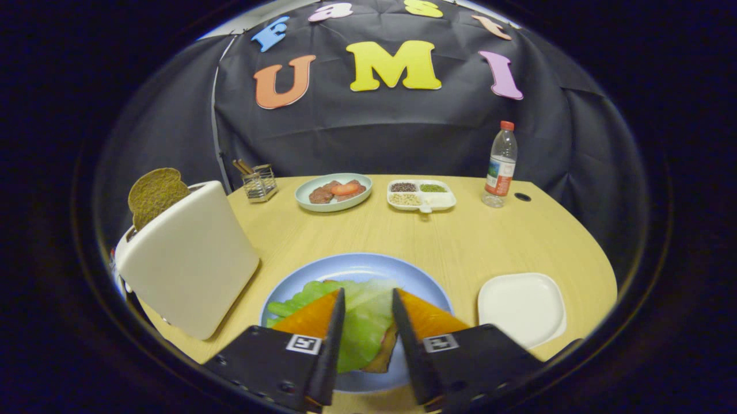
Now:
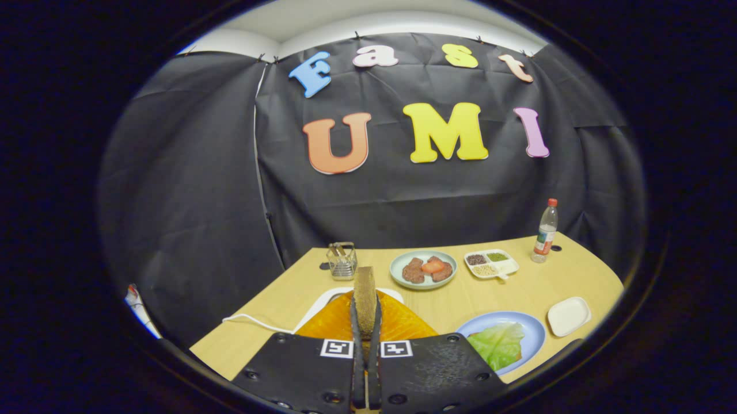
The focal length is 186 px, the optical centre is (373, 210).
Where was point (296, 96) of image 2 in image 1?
[254, 53]
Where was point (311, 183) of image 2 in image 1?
[256, 119]
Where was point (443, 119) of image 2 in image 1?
[389, 53]
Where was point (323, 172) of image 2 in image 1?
[266, 108]
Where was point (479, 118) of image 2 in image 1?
[433, 53]
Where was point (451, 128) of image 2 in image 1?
[397, 60]
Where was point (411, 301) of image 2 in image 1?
[299, 225]
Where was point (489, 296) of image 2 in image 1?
[396, 229]
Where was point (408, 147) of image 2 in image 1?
[349, 78]
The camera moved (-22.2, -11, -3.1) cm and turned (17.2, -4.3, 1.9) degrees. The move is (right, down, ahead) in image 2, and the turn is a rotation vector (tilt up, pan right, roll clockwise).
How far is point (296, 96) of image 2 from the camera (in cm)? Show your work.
Match in image 1: (254, 53)
Lens distortion: too large to triangulate
Depth ≈ 72.7 cm
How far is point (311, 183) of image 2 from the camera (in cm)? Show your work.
Match in image 1: (256, 119)
Lens distortion: too large to triangulate
Depth ≈ 82.5 cm
